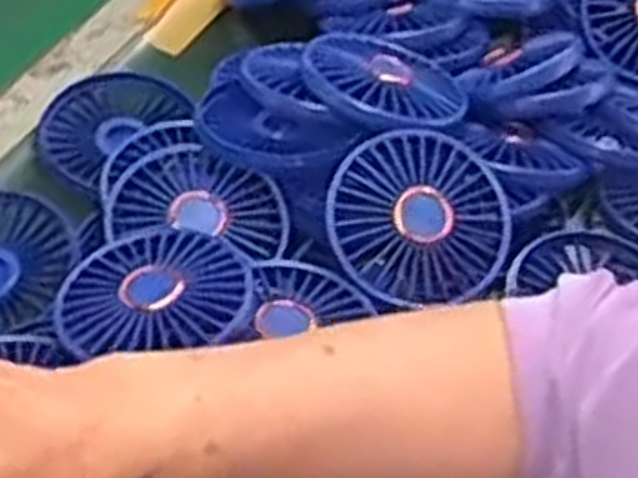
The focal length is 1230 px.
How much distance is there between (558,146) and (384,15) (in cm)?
12.6

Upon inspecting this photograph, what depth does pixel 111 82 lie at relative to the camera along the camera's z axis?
673 mm

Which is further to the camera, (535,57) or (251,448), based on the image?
(535,57)

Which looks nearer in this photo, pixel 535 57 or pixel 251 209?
pixel 251 209

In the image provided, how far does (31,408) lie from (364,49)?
317mm

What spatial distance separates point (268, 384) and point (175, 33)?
1.082 feet

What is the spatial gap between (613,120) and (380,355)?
0.255m

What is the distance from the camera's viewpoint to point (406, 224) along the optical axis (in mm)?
571

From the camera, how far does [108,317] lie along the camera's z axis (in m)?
0.531

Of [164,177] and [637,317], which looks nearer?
[637,317]

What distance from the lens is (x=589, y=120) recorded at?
25.55 inches

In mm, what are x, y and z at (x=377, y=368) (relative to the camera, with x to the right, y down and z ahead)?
(22, 48, 457)

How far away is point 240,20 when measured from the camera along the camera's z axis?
71.6 cm

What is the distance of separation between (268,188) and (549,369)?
188 mm

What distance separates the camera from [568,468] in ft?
1.545

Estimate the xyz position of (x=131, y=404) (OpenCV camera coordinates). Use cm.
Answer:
(-6.2, 5.5, 40.7)

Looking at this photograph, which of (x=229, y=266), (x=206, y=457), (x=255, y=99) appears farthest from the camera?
(x=255, y=99)

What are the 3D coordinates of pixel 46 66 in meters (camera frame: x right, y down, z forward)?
(-0.154, -0.097, 0.692)

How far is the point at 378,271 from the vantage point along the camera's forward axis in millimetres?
586

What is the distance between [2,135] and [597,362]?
1.152 feet

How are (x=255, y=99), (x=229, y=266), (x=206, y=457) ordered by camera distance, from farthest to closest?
(x=255, y=99) → (x=229, y=266) → (x=206, y=457)

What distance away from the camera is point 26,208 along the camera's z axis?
60.0 centimetres

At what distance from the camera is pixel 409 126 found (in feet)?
1.942
